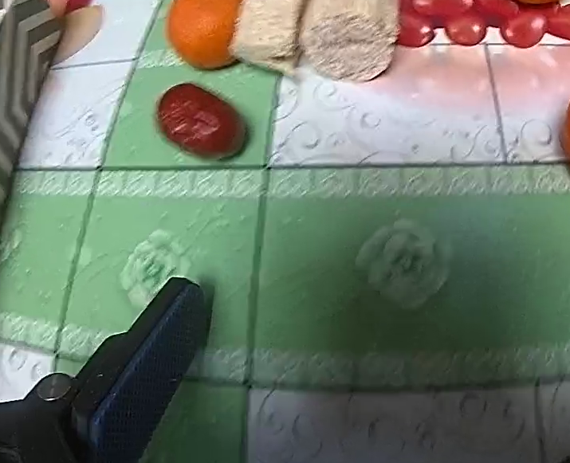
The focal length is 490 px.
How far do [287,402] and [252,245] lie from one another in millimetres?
43

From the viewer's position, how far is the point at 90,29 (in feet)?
0.623

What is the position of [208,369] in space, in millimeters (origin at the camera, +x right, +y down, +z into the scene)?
(-20, 35, 121)

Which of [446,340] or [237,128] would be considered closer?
[446,340]

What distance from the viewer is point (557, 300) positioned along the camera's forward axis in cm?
10.8

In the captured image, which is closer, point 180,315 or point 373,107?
point 180,315

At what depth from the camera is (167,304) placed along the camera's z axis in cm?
11.0

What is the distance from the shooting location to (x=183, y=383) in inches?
4.76

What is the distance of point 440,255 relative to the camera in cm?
12.1

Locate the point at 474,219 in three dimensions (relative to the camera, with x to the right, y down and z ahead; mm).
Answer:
(50, -3, 122)

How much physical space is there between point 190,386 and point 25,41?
0.139 meters

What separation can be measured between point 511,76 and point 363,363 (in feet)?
0.326

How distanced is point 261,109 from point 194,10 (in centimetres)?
4.0

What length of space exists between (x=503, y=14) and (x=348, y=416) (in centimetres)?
14.1

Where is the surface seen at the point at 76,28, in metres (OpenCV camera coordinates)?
(-0.098, -0.084, 0.193)

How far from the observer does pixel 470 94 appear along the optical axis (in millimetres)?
138

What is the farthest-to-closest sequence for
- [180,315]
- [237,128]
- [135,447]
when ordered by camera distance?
1. [237,128]
2. [180,315]
3. [135,447]

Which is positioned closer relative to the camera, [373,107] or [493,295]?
[493,295]

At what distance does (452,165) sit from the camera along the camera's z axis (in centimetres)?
13.0

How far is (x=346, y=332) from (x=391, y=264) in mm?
21

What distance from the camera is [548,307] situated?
0.109 metres

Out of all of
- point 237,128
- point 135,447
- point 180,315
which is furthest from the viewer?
point 237,128

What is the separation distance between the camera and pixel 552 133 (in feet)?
0.416
